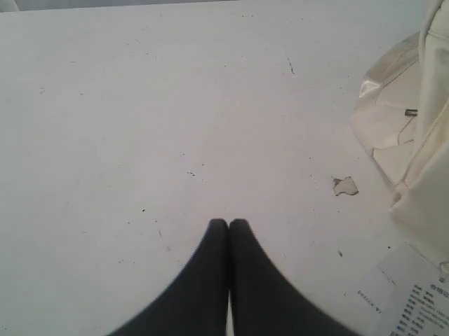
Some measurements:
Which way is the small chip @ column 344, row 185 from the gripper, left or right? To line up with the small chip @ column 344, row 185, the gripper must shift right.
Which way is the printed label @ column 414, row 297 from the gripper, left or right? To line up with the printed label @ column 414, row 297, the gripper must shift right.
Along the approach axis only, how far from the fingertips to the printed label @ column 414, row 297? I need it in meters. Moving straight along its axis, the tool tip reaches the level of the printed label @ column 414, row 297 after 0.079 m.
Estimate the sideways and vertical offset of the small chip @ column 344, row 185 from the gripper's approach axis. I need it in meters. The in-plane displacement from the gripper axis to the small chip @ column 344, row 185 amounts to 0.103 m right and 0.061 m down.
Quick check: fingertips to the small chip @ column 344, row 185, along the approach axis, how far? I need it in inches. To be level with the small chip @ column 344, row 185, the gripper must still advance 6.8 in.
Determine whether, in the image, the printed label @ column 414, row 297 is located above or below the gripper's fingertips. The printed label @ column 414, row 297 appears below the gripper's fingertips in the image.
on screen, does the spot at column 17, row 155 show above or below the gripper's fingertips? In the image, the spot at column 17, row 155 is above the gripper's fingertips.
